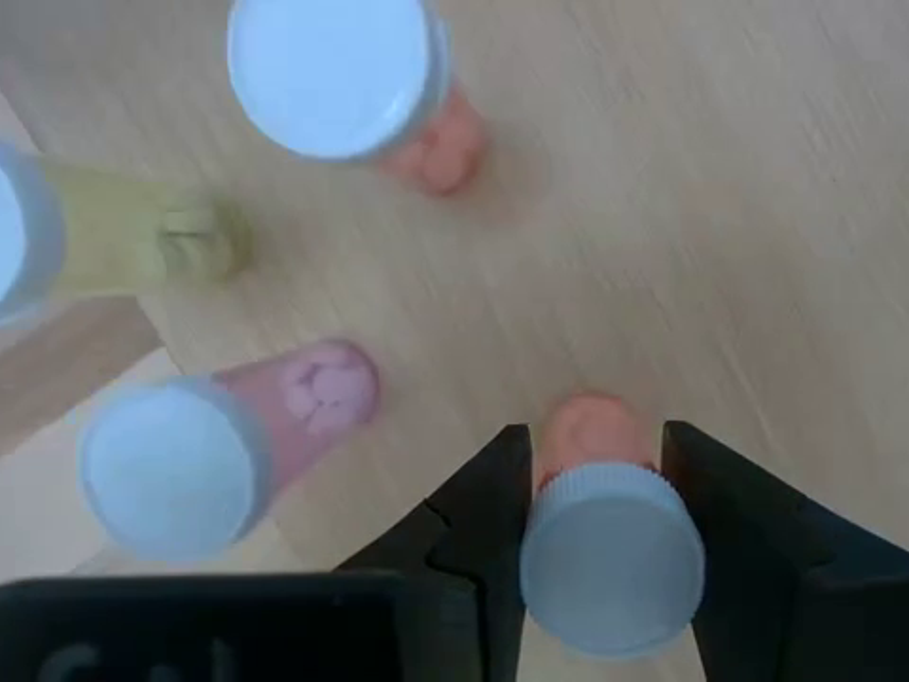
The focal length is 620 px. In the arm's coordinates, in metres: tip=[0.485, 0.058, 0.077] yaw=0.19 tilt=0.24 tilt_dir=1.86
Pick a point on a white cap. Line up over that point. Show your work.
White cap: pixel (612, 546)
Where the gripper would land: (592, 454)
Error right in the image ≈ 0.000 m
Error up in the image ≈ -0.002 m
Image right, in the arm's axes = (cos(yaw), sin(yaw)) = (cos(0.19), sin(0.19)) = (0.982, 0.189)
Image up, in the arm's axes = (-sin(yaw), cos(yaw)) = (-0.189, 0.982)
Move = error right × image right + error up × image up = 0.000 × (0.982, 0.189) + (-0.002) × (-0.189, 0.982) = (0.000, -0.002) m
New position = tip + move = (0.485, 0.058) + (0.000, -0.002) = (0.485, 0.056) m
Distance to move = √(0.000² + (-0.002)²) = 0.002 m
Lined up before the move (within 0.02 m)? 0.002 < 0.02, so yes
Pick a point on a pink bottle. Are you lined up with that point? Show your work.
Pink bottle: pixel (199, 446)
Where the gripper would land: (592, 454)
Error right in the image ≈ -0.054 m
Error up in the image ≈ 0.008 m
Image right, in the arm's axes = (cos(yaw), sin(yaw)) = (cos(0.19), sin(0.19)) = (0.982, 0.189)
Image up, in the arm's axes = (-sin(yaw), cos(yaw)) = (-0.189, 0.982)
Move = error right × image right + error up × image up = -0.054 × (0.982, 0.189) + 0.008 × (-0.189, 0.982) = (-0.055, -0.002) m
New position = tip + move = (0.485, 0.058) + (-0.055, -0.002) = (0.430, 0.056) m
Distance to move = √((-0.055)² + (-0.002)²) = 0.055 m
Lined up (within 0.02 m)? 0.055 ≥ 0.02, so no
